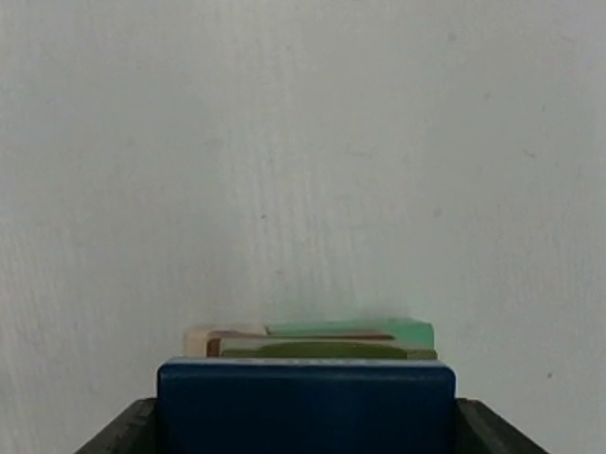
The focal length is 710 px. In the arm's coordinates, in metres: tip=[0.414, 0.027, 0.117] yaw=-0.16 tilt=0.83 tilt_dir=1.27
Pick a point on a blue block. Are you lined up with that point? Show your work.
Blue block: pixel (255, 433)
Spot straight below the gripper: (313, 398)
Offset right in the picture: about -0.013 m
Offset up in the picture: about -0.004 m
Picture right, in the arm's axes = (cos(yaw), sin(yaw)) = (cos(-0.16), sin(-0.16)) = (0.987, -0.159)
Picture up, in the arm's axes = (-sin(yaw), cos(yaw)) = (0.159, 0.987)
Move = offset right * picture right + offset up * picture up = -0.013 * (0.987, -0.159) + (-0.004) * (0.159, 0.987) = (-0.013, -0.002) m
Target = tip + move = (0.414, 0.027) + (-0.013, -0.002) = (0.401, 0.025) m
Length of the move = sqrt((-0.013)^2 + (-0.002)^2) = 0.013 m
Lined up (within 0.02 m)? 0.013 < 0.02, so yes
